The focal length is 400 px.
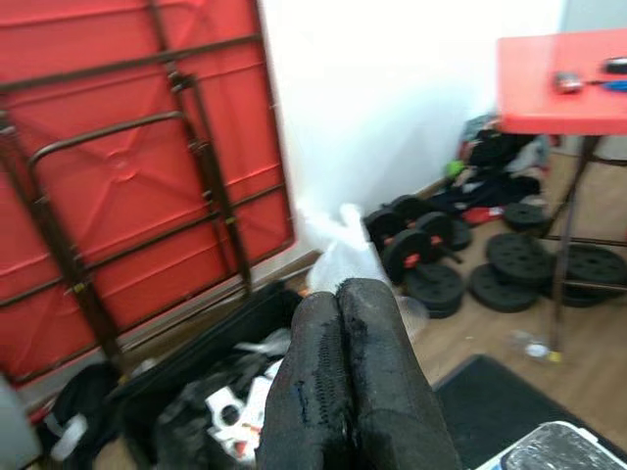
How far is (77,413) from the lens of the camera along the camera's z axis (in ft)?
3.169

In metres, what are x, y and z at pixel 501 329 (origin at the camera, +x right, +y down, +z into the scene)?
(0.513, 0.266, 1.123)

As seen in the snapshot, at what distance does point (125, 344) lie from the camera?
1012 mm

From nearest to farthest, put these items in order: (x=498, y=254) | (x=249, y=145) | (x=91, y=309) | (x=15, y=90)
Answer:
1. (x=15, y=90)
2. (x=91, y=309)
3. (x=249, y=145)
4. (x=498, y=254)

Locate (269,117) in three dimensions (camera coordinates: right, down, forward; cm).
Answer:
(-13.0, -31.3, 104.8)

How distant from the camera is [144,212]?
3.049 ft

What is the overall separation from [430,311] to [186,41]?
948mm

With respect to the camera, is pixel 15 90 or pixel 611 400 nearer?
pixel 15 90

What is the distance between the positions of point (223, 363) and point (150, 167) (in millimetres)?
471

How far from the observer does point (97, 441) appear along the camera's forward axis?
95.8 cm

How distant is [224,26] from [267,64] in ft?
0.446

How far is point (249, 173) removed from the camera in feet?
3.527

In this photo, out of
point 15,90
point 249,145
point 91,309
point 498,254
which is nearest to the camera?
point 15,90

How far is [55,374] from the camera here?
100.0 cm

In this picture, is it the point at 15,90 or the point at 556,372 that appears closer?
the point at 15,90

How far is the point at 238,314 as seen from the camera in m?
0.887

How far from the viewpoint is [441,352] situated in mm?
1085

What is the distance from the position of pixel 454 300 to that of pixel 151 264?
0.839 meters

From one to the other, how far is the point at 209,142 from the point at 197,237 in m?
0.259

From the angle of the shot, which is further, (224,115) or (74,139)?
(224,115)

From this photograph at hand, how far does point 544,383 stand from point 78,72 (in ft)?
4.073

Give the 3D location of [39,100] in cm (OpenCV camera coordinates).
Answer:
(-52.2, -25.2, 73.6)

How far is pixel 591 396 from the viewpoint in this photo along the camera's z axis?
3.100 feet
